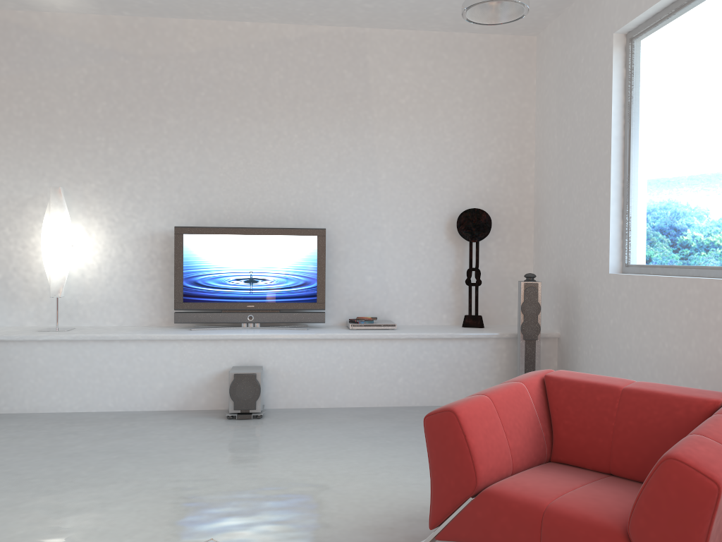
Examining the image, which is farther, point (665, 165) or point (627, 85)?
point (627, 85)

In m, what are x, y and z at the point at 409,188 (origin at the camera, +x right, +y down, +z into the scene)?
(0.47, -0.80, 6.07)

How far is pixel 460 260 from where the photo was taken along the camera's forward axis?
242 inches

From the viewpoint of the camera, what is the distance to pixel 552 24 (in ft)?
19.0

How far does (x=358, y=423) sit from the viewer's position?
491cm

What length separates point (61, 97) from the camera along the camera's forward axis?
569 centimetres

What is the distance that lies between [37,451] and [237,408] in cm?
144

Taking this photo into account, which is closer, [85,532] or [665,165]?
[85,532]

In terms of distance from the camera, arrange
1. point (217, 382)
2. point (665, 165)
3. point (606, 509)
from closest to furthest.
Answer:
point (606, 509) → point (665, 165) → point (217, 382)

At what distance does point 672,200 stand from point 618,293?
0.79 metres

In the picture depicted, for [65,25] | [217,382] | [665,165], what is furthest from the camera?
[65,25]

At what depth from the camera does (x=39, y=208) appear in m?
5.69

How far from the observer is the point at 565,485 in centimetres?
253

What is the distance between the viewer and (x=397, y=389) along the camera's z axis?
5487 mm

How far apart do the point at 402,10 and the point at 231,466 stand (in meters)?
4.08

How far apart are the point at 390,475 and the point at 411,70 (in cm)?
391

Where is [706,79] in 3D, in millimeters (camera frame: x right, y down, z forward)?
(2116, -1171, 3826)

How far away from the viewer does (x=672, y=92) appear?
4.17 metres

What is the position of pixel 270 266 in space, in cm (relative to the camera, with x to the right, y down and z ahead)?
(-83, -4, 569)

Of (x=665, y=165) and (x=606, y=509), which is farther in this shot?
(x=665, y=165)

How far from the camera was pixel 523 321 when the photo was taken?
527 centimetres

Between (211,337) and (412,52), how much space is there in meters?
3.29

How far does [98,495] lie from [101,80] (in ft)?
12.7
